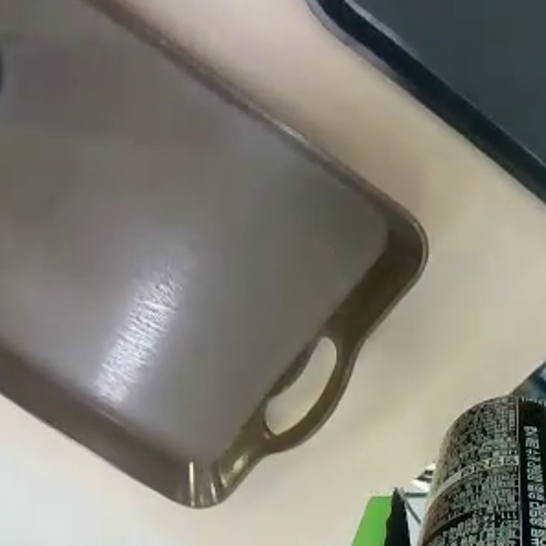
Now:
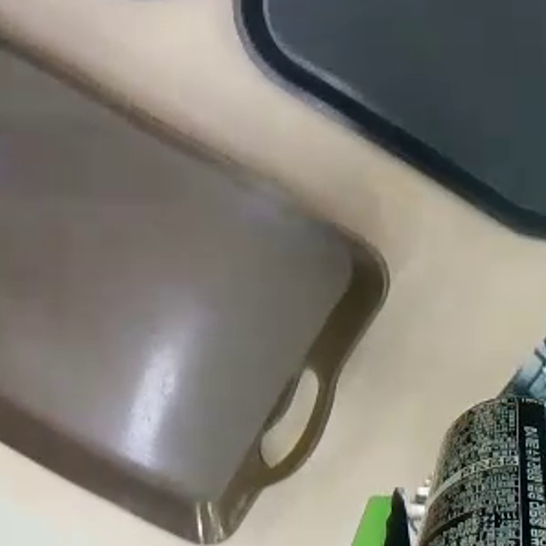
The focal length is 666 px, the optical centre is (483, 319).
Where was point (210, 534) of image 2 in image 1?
[202, 496]
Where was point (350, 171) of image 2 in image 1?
[397, 134]
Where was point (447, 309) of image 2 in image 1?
[481, 291]
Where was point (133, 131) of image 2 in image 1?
[164, 65]
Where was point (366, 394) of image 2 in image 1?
[383, 369]
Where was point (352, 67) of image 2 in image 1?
[414, 22]
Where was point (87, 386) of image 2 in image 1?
[84, 333]
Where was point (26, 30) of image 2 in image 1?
out of view
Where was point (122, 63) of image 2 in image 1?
out of view
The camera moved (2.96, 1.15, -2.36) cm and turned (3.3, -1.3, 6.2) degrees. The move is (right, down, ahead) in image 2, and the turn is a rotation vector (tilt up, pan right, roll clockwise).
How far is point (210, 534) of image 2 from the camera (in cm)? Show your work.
Same point in image 1: (202, 496)
Lens distortion: too large to triangulate
Depth: about 46.9 cm
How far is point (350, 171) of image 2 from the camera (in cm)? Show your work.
Same point in image 1: (397, 134)
Lens distortion: too large to triangulate
Depth: about 37.1 cm
